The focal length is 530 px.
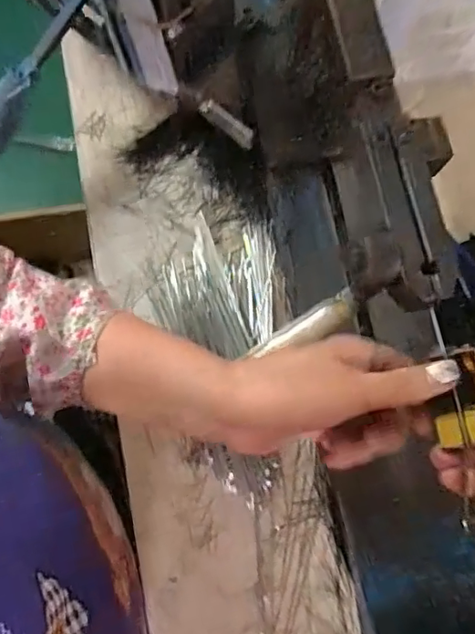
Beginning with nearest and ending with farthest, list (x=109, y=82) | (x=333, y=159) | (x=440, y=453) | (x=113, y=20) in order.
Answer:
1. (x=440, y=453)
2. (x=113, y=20)
3. (x=333, y=159)
4. (x=109, y=82)

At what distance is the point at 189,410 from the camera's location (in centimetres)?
29.4

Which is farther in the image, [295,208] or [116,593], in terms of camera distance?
[295,208]

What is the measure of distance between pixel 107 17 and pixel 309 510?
401mm

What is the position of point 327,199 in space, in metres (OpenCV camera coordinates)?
(0.075, -0.098, 0.460)

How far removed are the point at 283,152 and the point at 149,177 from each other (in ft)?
0.398

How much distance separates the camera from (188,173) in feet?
1.593

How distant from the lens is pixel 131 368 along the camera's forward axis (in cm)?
29.5

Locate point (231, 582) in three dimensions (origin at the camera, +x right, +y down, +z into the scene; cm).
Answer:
(-0.7, 20.9, 40.4)

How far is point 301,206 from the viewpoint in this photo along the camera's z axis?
465 mm

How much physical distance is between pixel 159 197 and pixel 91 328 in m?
0.212

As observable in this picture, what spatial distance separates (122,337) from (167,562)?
0.205 meters

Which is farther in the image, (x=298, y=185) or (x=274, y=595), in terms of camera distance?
(x=298, y=185)

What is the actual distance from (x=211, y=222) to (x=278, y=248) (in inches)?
2.60

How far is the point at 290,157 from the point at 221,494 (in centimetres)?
29.1

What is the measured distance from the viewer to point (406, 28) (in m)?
0.449

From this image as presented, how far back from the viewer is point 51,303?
304 millimetres

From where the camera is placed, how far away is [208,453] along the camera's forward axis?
0.425 m

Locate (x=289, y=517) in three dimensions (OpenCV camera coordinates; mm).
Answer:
(40, 164, 422)

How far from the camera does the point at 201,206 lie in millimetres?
482

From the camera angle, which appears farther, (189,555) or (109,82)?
(109,82)

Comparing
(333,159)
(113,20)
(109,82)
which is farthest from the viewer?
(109,82)

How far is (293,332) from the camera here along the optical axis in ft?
1.071
